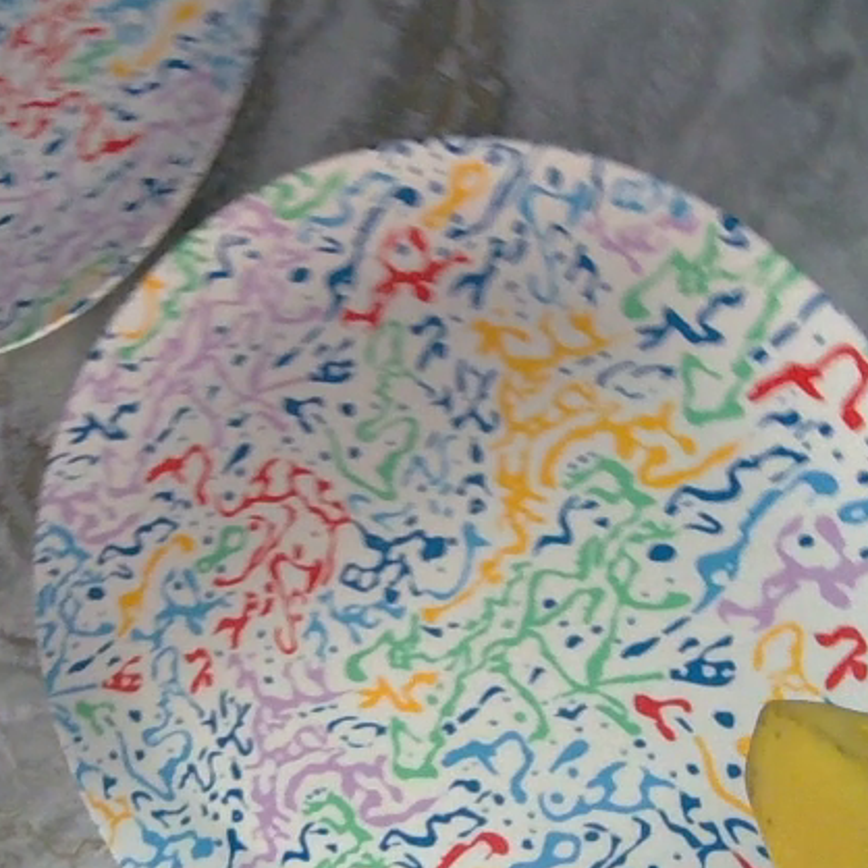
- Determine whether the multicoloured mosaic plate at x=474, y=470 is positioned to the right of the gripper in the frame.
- yes
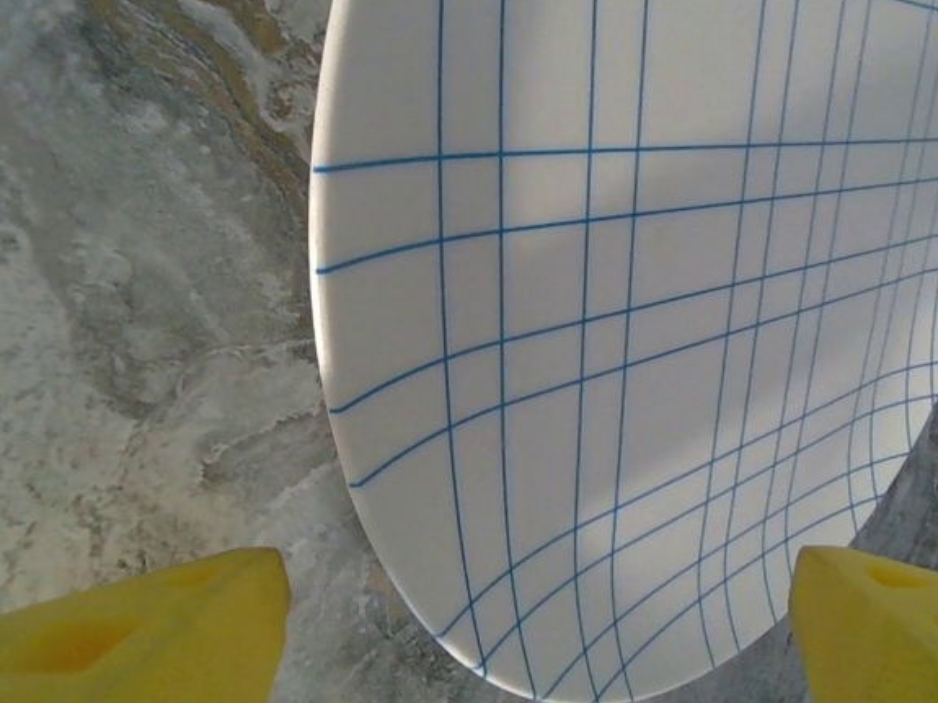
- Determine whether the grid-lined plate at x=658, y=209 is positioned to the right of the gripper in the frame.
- yes
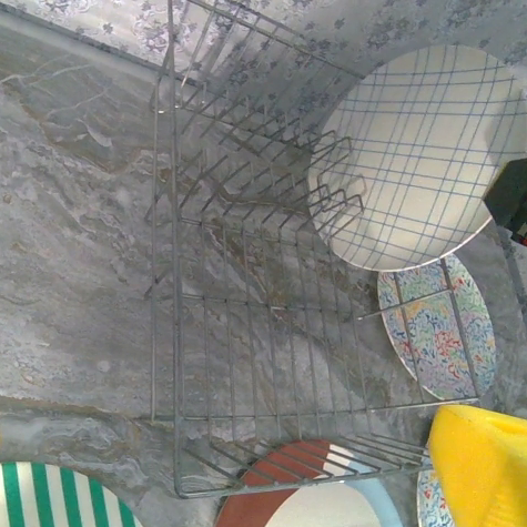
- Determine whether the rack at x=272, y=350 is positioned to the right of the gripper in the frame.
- yes
